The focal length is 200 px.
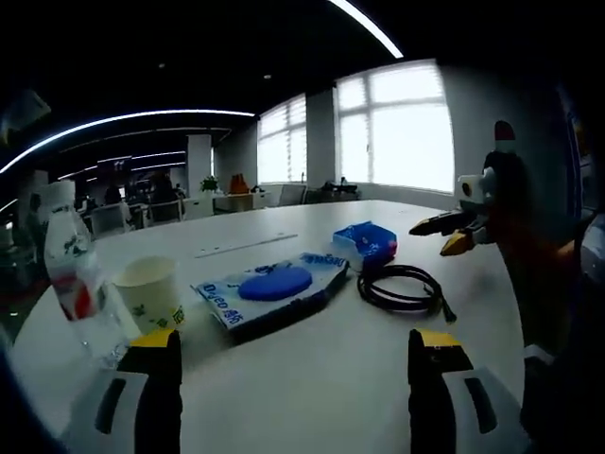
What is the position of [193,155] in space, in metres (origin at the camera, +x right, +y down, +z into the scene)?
(-3.021, -2.438, 4.799)

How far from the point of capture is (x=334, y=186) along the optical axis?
264.6 centimetres

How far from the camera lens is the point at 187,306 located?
0.759ft

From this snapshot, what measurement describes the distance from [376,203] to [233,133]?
5533mm

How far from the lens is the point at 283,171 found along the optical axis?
4054 mm

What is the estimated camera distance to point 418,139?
6.181 feet

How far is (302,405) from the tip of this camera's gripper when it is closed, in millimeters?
72

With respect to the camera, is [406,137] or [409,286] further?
[406,137]

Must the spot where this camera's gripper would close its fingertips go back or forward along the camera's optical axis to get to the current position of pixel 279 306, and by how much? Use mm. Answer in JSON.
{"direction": "forward", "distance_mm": 83}

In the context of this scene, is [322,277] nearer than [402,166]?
Yes

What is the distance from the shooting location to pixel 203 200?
304.9 centimetres

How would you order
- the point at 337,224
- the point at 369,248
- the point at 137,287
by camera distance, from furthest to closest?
the point at 337,224
the point at 369,248
the point at 137,287

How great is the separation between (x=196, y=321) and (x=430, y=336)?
234mm

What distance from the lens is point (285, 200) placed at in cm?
285.3

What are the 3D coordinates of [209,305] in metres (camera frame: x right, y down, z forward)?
(-0.101, 0.073, 0.202)

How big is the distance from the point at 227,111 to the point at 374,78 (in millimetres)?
3232

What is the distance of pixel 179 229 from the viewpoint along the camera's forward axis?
2.322 ft

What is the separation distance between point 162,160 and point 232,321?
620.6 cm

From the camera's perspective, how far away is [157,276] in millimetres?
136

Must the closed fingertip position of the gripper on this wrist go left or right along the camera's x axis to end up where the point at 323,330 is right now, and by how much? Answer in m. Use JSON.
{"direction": "right", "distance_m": 0.029}

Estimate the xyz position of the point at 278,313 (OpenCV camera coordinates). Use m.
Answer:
(-0.022, 0.077, 0.204)

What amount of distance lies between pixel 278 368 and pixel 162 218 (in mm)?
2794

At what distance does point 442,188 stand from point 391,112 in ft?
3.978

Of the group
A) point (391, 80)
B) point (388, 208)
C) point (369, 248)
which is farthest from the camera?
point (391, 80)

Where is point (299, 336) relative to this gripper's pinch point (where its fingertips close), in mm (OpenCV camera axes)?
(2, 47, 67)

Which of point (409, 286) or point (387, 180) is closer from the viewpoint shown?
point (409, 286)

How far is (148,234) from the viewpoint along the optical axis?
25.65 inches
